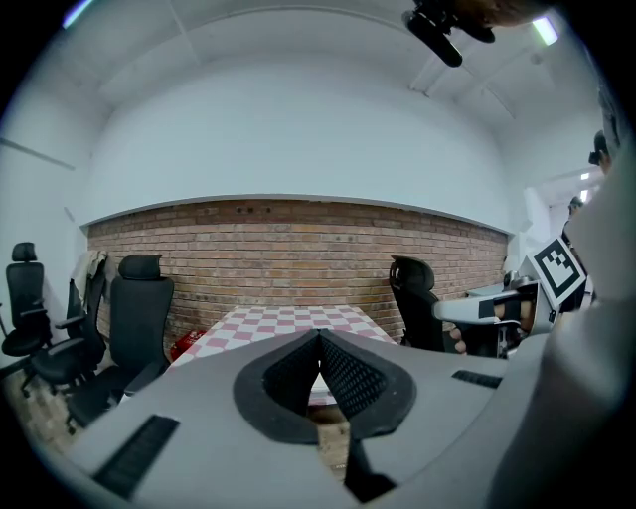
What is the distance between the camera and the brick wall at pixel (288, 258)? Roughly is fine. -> 92 centimetres.
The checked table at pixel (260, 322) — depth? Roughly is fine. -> 68 centimetres.
